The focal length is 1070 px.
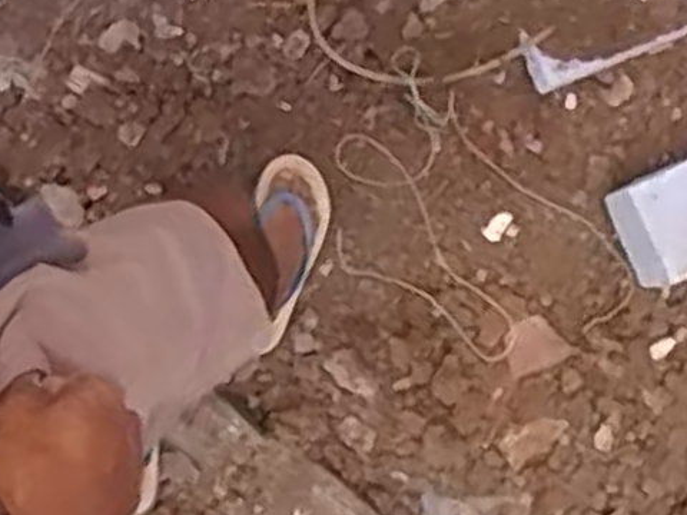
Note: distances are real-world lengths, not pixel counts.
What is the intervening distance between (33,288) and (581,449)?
1041mm

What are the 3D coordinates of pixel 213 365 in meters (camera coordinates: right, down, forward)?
(-0.097, 0.081, 0.807)

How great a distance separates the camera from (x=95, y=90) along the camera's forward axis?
1.512 meters

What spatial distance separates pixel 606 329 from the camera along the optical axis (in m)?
1.477

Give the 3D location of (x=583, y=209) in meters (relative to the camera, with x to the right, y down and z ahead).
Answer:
(0.334, -0.067, 1.502)

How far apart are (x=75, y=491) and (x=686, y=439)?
3.798 ft

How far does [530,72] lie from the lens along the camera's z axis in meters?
1.409

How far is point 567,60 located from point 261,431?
2.149ft

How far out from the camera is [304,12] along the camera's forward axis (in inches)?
57.90

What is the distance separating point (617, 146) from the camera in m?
1.495

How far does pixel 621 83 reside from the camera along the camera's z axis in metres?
1.479

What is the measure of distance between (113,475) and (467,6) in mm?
1027

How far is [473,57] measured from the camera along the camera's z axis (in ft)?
4.627

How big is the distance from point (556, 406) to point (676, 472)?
0.187m

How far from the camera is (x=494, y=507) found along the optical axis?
1470 millimetres

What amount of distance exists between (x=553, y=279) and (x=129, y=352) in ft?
3.022

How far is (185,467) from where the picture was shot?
147.7cm

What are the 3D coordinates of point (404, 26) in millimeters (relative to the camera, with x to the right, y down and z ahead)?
(82, -313, 1441)
